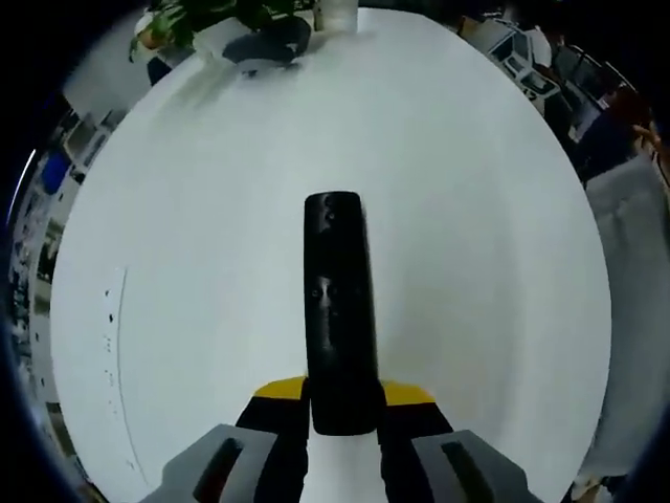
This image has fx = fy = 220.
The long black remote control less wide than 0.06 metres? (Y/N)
Y.

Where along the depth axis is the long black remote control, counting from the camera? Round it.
0.10 metres.

